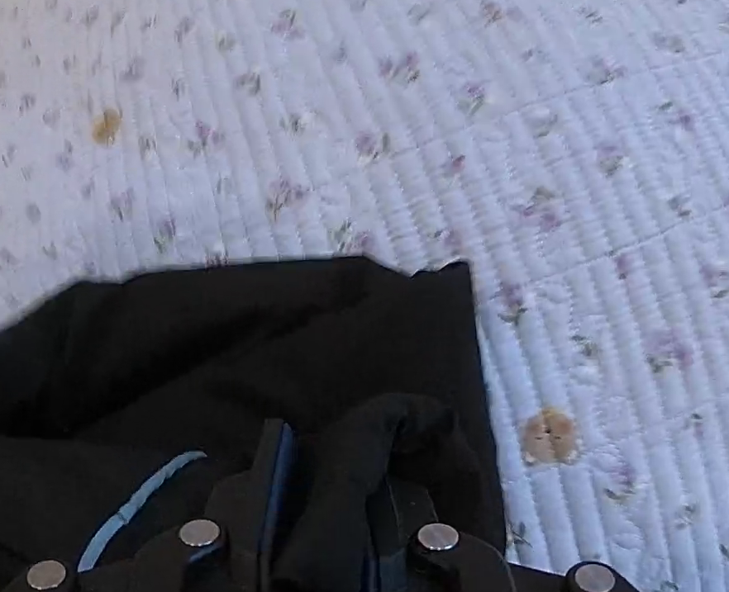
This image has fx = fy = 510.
* **deeper object, the garment at (188, 353) vs pixel (305, 212):** pixel (305, 212)
* **depth at pixel (311, 158):** 10.1 inches
* **depth at pixel (588, 196):** 8.7 inches
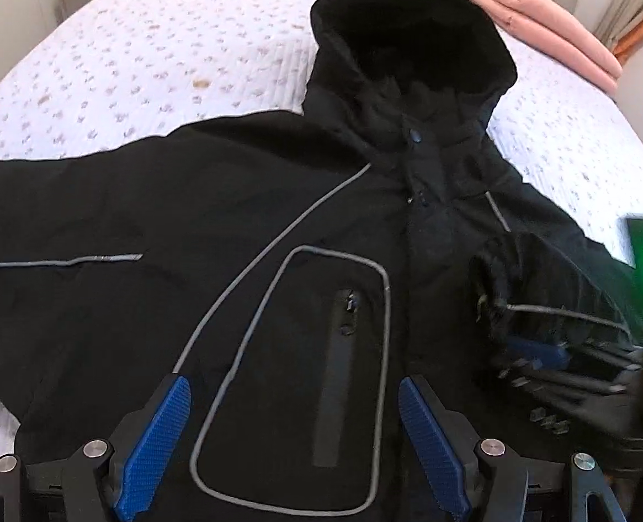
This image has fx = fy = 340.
* **deeper object, the bed at (127, 37) vs the large black hooded jacket at (249, 219):** the bed
* **depth at pixel (143, 214):** 8.0 inches
* **depth at pixel (140, 177):** 8.3 inches
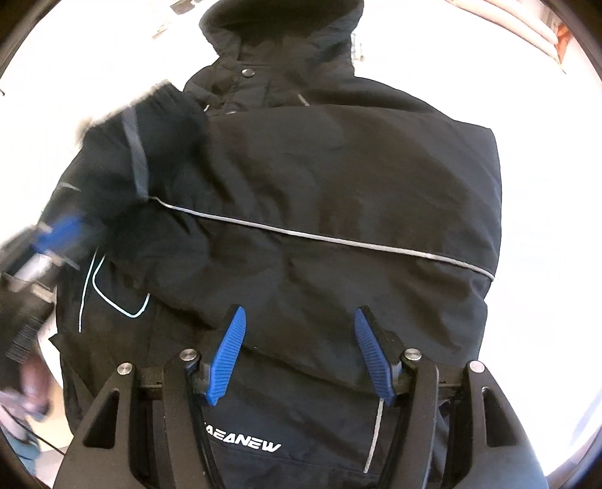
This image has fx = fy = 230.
* **deeper object, pixel (433, 86) vs pixel (244, 227):** pixel (433, 86)
* **depth at pixel (125, 391):** 1.8 inches
* **depth at pixel (198, 63):** 11.9 inches
